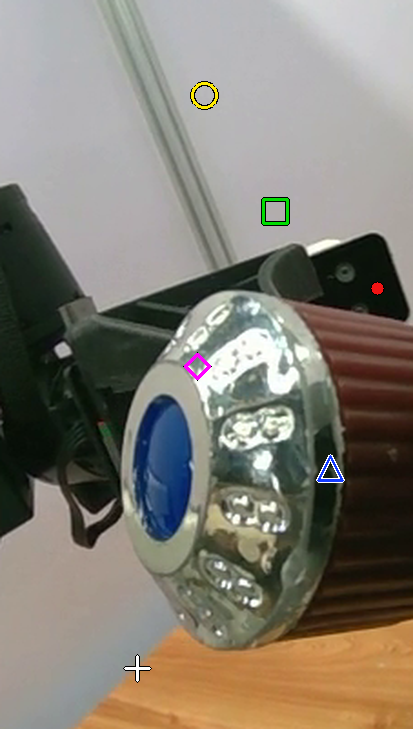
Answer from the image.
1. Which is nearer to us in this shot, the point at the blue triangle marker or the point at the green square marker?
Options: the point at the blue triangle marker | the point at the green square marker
the point at the blue triangle marker
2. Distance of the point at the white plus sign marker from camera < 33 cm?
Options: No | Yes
No
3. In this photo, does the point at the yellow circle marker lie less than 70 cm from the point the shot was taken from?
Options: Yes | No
No
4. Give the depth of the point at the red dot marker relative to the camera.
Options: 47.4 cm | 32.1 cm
32.1 cm
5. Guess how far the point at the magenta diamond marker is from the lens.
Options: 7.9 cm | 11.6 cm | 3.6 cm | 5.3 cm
7.9 cm
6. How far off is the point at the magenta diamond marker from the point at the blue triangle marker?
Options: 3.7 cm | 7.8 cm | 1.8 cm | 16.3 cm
1.8 cm
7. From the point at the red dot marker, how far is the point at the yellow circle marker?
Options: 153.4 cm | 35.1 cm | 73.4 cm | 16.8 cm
73.4 cm
